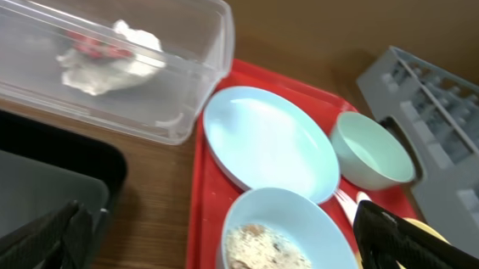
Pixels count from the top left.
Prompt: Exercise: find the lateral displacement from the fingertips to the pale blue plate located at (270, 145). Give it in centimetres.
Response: 6.3 centimetres right

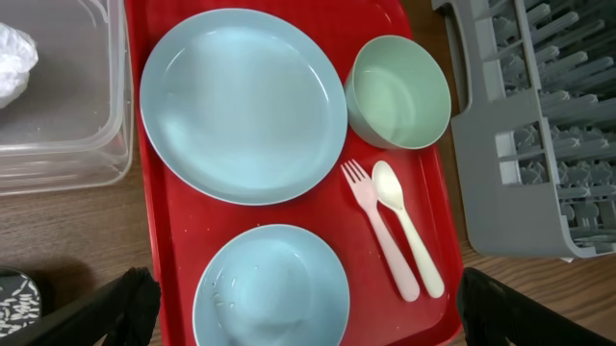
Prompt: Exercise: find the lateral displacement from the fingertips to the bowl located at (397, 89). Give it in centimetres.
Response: 10.4 centimetres right

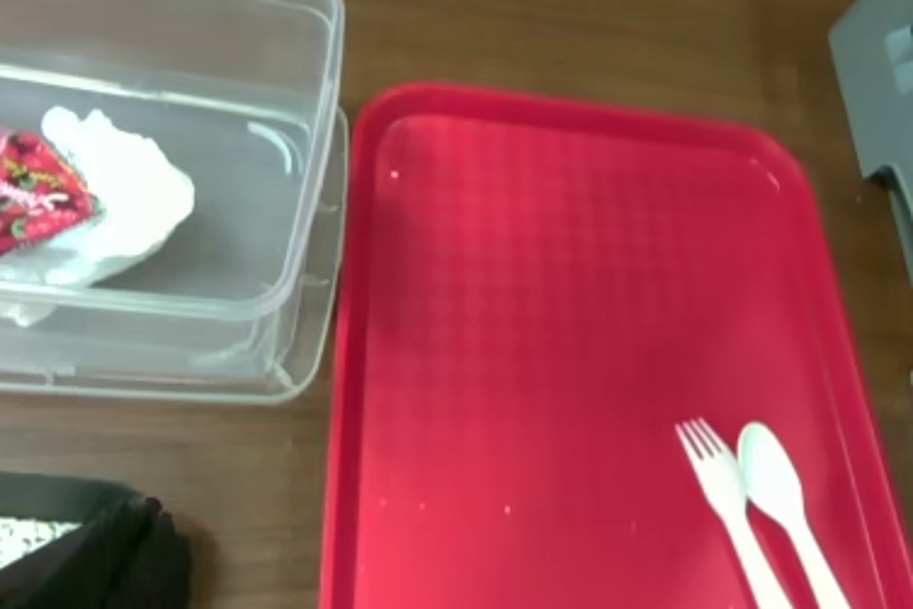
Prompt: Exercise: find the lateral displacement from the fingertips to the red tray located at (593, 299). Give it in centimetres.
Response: 1.8 centimetres right

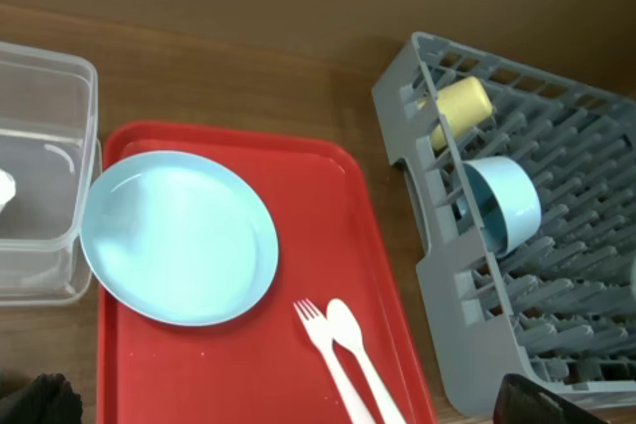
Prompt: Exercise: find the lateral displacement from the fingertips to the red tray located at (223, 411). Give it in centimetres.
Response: 5.3 centimetres left

